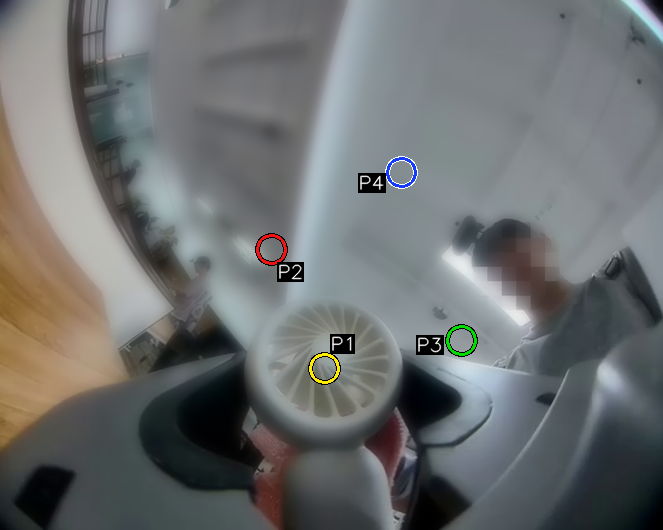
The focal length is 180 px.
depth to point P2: 14.7 ft
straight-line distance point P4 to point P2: 11.3 ft
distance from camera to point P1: 0.3 ft
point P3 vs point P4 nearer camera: Point P4
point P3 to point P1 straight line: 12.1 ft
